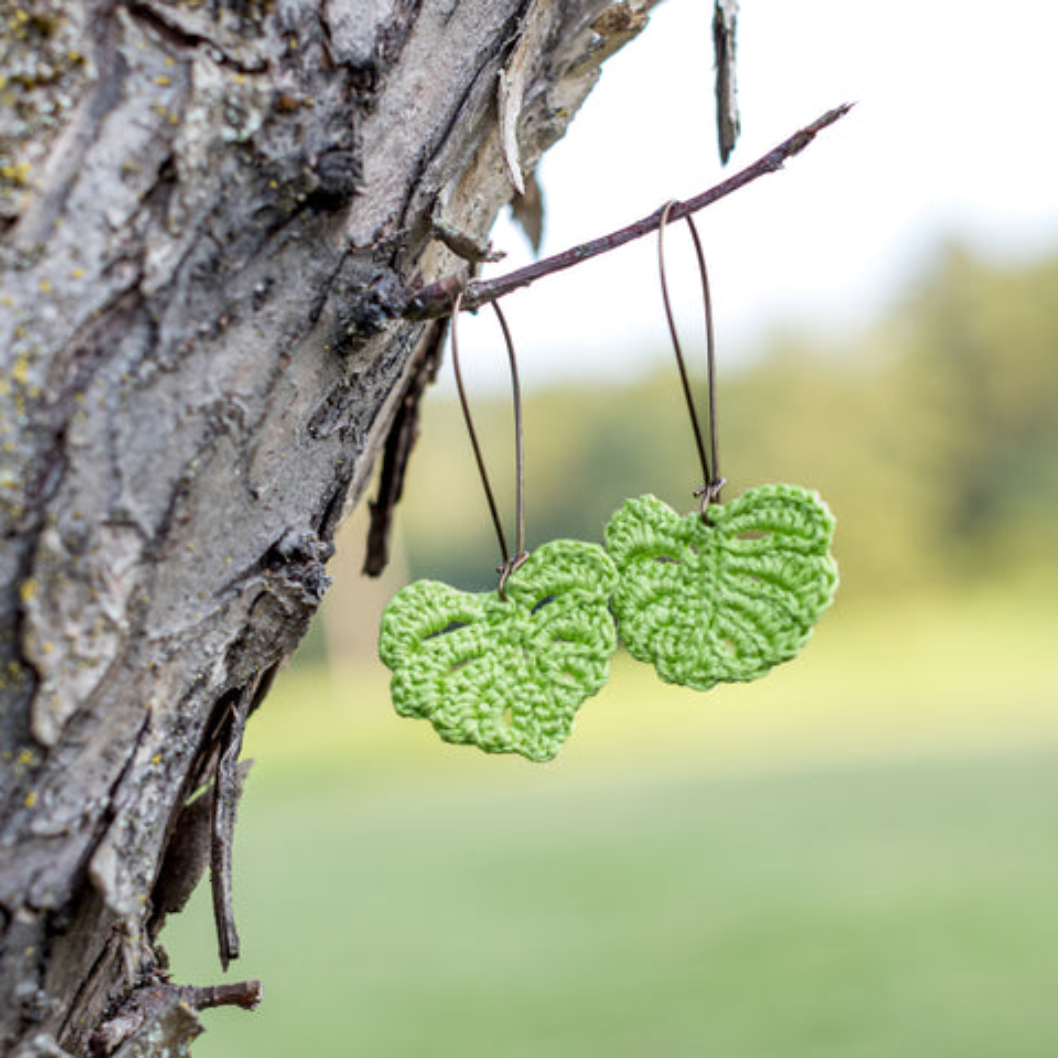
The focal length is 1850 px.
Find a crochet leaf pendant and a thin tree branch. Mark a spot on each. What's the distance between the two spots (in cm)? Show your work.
Crochet leaf pendant: pixel (505, 651), depth ≈ 25.6 cm
Thin tree branch: pixel (611, 241), depth ≈ 23.3 cm
Difference in the image plane ≈ 5.5 cm
Depth difference = 25.6 - 23.3 = 2.3 cm
Total distance = sqrt(difference in the image plane^2 + depth difference^2) = sqrt(5.5^2 + 2.3^2) = 6.0 cm
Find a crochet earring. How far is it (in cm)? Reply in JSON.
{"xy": [717, 560], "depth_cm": 25.5}
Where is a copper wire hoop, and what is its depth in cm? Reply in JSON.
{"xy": [710, 358], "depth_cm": 25.7}
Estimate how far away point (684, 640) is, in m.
0.253
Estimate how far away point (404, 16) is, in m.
0.226
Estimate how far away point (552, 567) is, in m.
0.254
